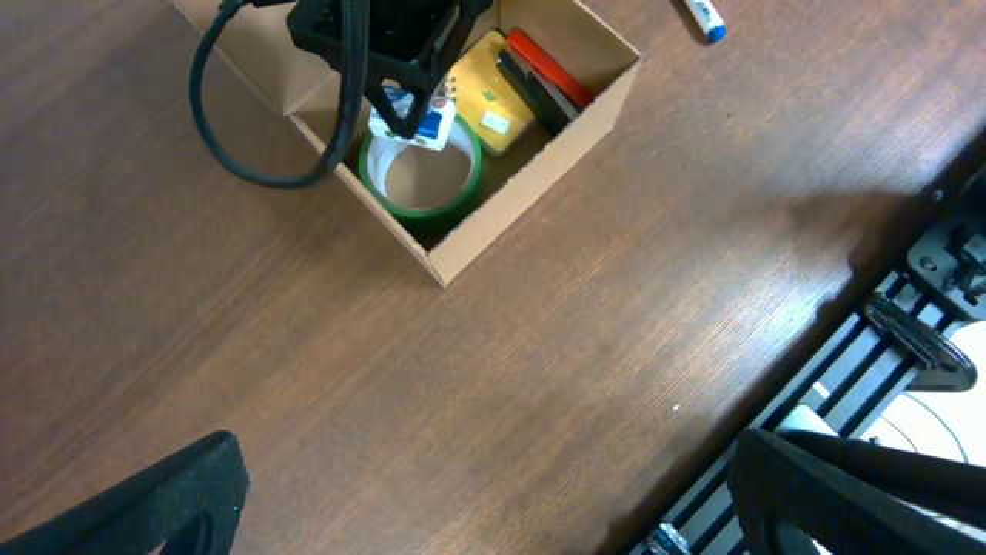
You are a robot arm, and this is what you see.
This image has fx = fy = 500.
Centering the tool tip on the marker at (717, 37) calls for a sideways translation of 189 mm right.
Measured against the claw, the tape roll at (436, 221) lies left.
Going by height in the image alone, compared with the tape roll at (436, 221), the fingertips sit lower.
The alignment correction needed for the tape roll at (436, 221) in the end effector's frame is 42 mm left and 51 mm down.
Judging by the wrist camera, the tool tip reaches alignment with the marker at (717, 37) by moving up.
